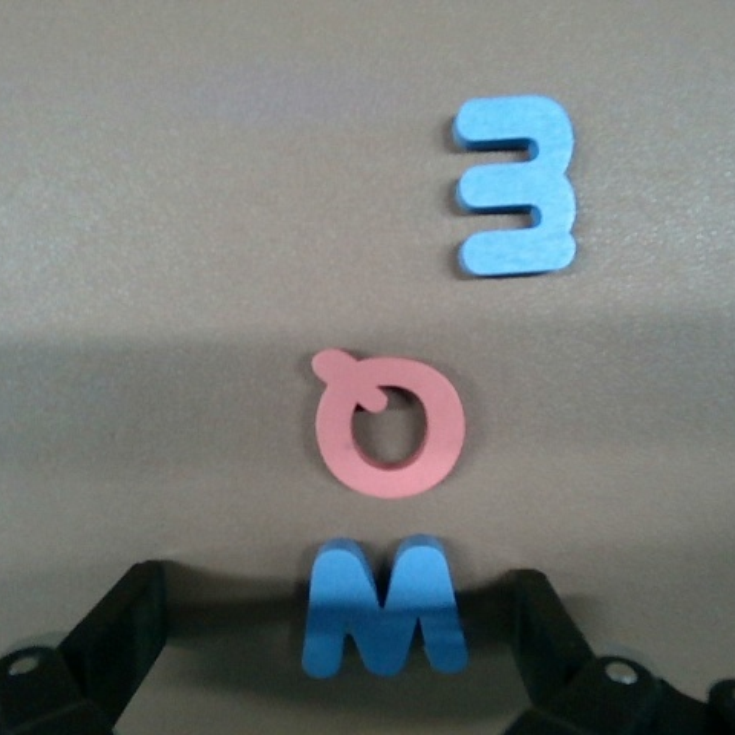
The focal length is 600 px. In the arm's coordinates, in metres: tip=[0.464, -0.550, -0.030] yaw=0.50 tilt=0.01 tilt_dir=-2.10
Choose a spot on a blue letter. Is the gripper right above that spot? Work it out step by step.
Blue letter: at (342, 608)
Spot straight below the gripper: (342, 598)
Offset right in the picture ≈ 0.003 m
Offset up in the picture ≈ 0.011 m
Picture right, in the arm's axes = (cos(yaw), sin(yaw)) = (cos(0.50), sin(0.50)) = (0.878, 0.479)
Picture up, in the arm's axes = (-sin(yaw), cos(yaw)) = (-0.479, 0.878)
Move = offset right × picture right + offset up × picture up = 0.003 × (0.878, 0.479) + 0.011 × (-0.479, 0.878) = (-0.003, 0.011) m
New position = tip + move = (0.464, -0.550) + (-0.003, 0.011) = (0.461, -0.539) m
Distance to move = √((-0.003)² + 0.011²) = 0.011 m
Lined up (within 0.02 m)? 0.011 < 0.02, so yes
